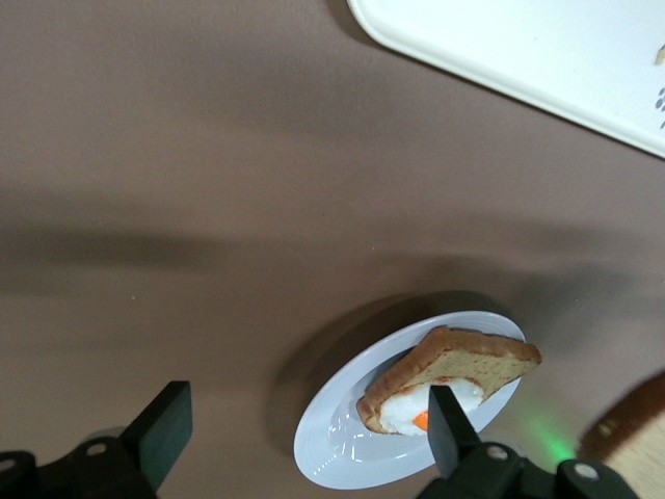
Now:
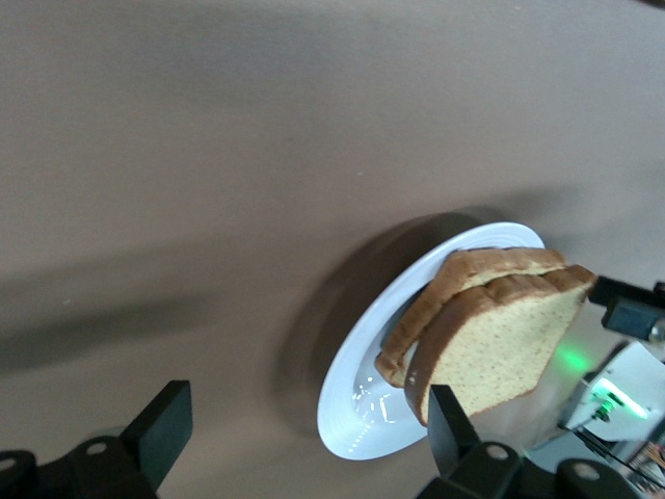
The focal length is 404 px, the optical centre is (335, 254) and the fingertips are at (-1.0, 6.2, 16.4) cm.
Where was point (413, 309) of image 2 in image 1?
[396, 366]
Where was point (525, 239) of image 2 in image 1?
[508, 330]
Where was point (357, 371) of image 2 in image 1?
[338, 405]
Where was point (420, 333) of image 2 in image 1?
[398, 388]
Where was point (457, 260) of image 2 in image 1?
[438, 335]
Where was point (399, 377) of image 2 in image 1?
[374, 422]
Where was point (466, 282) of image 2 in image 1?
[441, 354]
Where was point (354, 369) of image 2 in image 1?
[336, 403]
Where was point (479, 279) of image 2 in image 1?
[454, 355]
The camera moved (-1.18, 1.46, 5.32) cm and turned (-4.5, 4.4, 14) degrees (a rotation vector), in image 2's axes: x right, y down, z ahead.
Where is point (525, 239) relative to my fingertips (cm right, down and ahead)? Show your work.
Match in image 1: (508, 330)
Lens distortion: small
Without the rotation = (508, 330) rotated by (4.5, -4.4, -14) degrees = (480, 258)
Disparity in x = 480 - 525 = -45 px
Pixels from centre = 480 - 335 = 145 px
Depth = (focal length × move right - pixels from centre × move ahead) / disparity = (404 × (-1.18) - 145 × 5.32) / (-45) = (-476.72 - 771.4) / (-45) = -1248.12 / (-45) = 27.7 cm
Right of the camera = (x - centre x) × depth / focal length = (525 - 335) × 27.7 / 404 = 13.0 cm
Down from the camera = (y - centre y) × depth / focal length = (239 - 254) × 27.7 / 404 = -1.0 cm
Offset = (right, down, depth) - fingertips = (13.0, -1.0, 27.7) - (-1.0, 6.2, 16.4) = (14.0, -7.2, 11.3) cm
Would the fingertips close on that exact spot? no
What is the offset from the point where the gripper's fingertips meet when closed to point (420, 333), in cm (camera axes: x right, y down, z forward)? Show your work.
Match in image 1: (398, 388)
Lens distortion: small
Without the rotation = (398, 388) rotated by (4.5, -4.4, -14) degrees = (392, 338)
Disparity in x = 392 - 420 = -28 px
Pixels from centre = 392 - 335 = 57 px
Depth = (focal length × move right - pixels from centre × move ahead) / disparity = (404 × (-1.18) - 57 × 5.32) / (-28) = (-476.72 - 303.24) / (-28) = -779.96 / (-28) = 27.9 cm
Right of the camera = (x - centre x) × depth / focal length = (420 - 335) × 27.9 / 404 = 5.9 cm
Down from the camera = (y - centre y) × depth / focal length = (333 - 254) × 27.9 / 404 = 5.5 cm
Offset = (right, down, depth) - fingertips = (5.9, 5.5, 27.9) - (-1.0, 6.2, 16.4) = (6.9, -0.7, 11.5) cm
Would the fingertips close on that exact spot? no
